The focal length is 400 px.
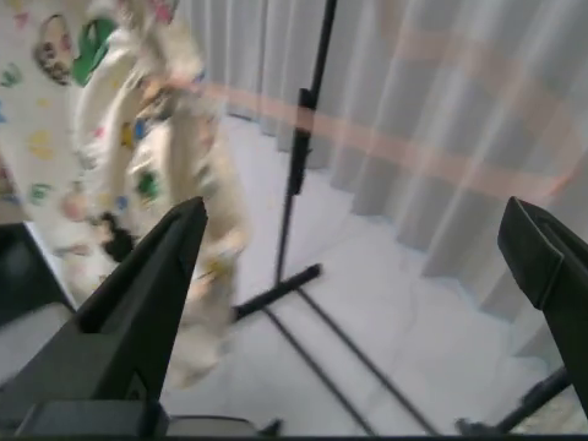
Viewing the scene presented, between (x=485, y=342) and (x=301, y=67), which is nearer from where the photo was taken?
(x=485, y=342)

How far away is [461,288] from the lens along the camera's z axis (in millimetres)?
1480

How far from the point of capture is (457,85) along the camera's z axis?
1200 millimetres

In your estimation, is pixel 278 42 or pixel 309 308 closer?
pixel 309 308

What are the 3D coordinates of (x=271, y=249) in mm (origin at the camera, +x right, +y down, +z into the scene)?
(-82, 109, 1526)

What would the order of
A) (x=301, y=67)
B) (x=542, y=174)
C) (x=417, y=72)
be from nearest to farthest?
1. (x=542, y=174)
2. (x=417, y=72)
3. (x=301, y=67)

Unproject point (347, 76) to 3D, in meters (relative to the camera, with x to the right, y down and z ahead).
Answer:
(0.215, -0.573, 1.562)

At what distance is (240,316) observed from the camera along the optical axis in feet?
4.163

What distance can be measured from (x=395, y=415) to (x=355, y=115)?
42.63 inches

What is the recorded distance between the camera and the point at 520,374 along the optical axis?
4.109 ft

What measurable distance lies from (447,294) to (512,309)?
0.747 feet

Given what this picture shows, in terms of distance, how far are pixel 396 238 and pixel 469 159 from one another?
479 mm

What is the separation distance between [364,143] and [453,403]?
0.995 meters

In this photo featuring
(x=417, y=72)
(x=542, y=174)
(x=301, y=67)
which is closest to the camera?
(x=542, y=174)

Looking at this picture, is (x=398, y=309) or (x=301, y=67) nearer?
(x=398, y=309)

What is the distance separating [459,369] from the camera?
1.249m

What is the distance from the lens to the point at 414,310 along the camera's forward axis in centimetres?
139.5

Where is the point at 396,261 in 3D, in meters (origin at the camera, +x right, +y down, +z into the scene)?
(0.410, 0.163, 1.554)

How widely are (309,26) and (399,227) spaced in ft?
2.911

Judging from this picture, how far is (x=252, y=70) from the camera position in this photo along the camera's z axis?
1984 millimetres

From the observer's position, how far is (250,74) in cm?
200.8

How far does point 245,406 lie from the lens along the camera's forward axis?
1.093m

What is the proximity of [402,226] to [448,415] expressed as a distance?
2.342ft
